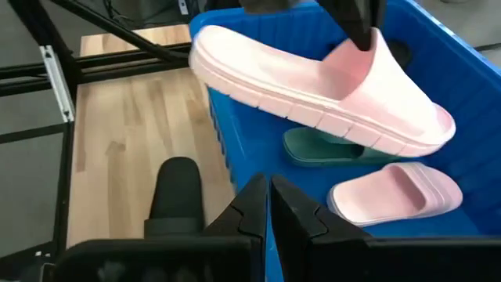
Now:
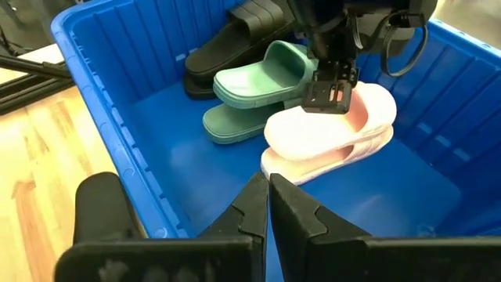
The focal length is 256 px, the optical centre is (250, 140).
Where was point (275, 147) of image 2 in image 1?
[353, 188]
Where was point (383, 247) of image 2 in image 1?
on the gripper
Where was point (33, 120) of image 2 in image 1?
[133, 91]
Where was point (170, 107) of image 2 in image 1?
[251, 114]
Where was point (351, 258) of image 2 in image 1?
on the gripper
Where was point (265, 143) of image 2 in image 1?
[332, 176]
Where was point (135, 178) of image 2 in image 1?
hidden
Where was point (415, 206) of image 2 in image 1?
out of view
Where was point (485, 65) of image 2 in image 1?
out of view
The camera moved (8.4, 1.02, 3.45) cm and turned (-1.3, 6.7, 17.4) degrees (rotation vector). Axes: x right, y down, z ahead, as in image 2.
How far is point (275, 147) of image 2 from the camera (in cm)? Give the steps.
Same point in image 1: (353, 188)
Lens distortion: small
With the camera's turn undone = (353, 188) rotated by (1.3, -6.7, -17.4) degrees = (328, 153)
Disparity in x = 328 - 275 = 53 px
Pixels from centre = 328 - 250 = 78 px
Depth = (focal length × move right - pixels from centre × move ahead) / disparity = (256 × 8.4 - 78 × 3.45) / 53 = (2150.4 - 269.1) / 53 = 1881.3 / 53 = 35.5 cm
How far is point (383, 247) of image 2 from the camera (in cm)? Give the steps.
Same point in image 1: it moves with the camera, so can't triangulate
Depth ≈ 3.5 cm
